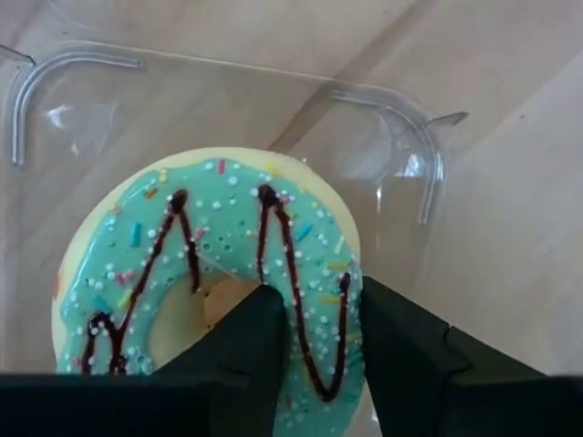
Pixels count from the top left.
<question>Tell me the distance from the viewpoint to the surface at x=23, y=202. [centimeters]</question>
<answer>13.4</answer>
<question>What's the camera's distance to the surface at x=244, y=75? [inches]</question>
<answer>5.0</answer>
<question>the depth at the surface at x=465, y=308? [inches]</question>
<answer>5.6</answer>
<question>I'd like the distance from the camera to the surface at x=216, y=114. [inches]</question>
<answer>5.1</answer>
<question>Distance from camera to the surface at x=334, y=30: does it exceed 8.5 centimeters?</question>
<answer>yep</answer>
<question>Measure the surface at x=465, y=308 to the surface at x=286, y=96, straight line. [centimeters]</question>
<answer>9.8</answer>
